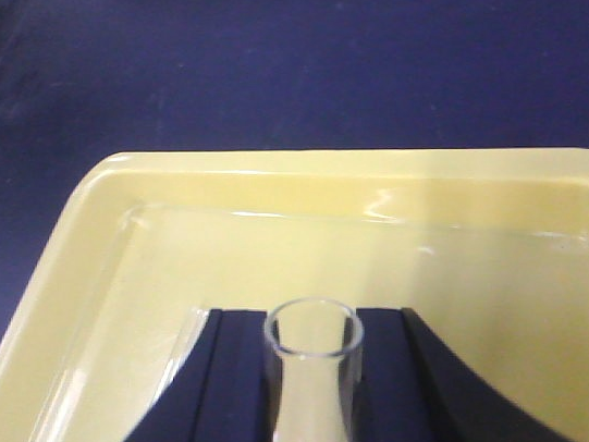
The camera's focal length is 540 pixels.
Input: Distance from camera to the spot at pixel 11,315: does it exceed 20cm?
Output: Yes.
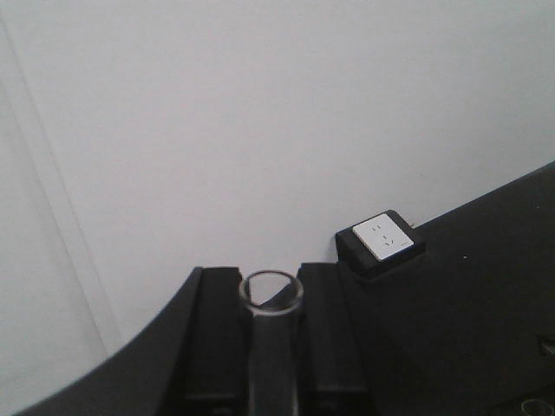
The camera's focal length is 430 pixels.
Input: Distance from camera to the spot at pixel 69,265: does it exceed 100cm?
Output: No.
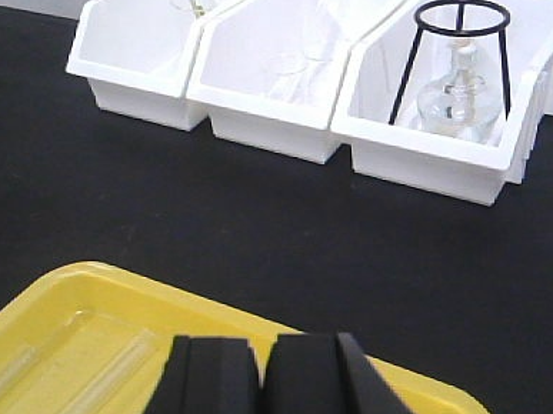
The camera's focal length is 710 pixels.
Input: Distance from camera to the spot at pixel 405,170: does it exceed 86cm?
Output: No.
